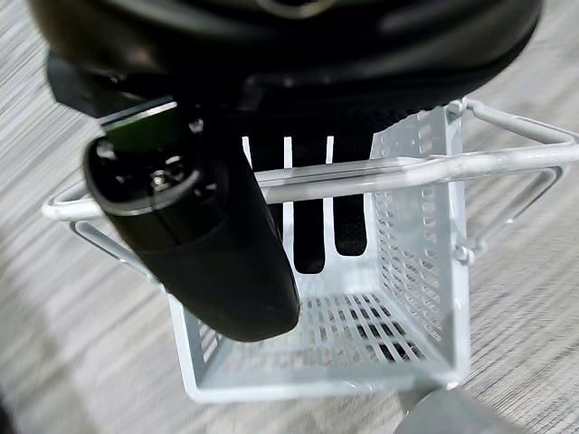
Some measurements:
Query: What depth would a depth sensor at the camera report for the point at (442, 363), in millimeters?
Result: 265
Query: What depth would a depth sensor at the camera report for the point at (482, 342), in millimeters?
Result: 566
Query: What depth would a depth sensor at the camera report for the point at (376, 262), in millimeters?
Result: 441
Query: What depth would a depth sensor at the camera report for the point at (16, 385), in millimeters?
Result: 778
Query: What depth would a depth sensor at the camera report for the point at (178, 391), in millimeters?
Result: 679
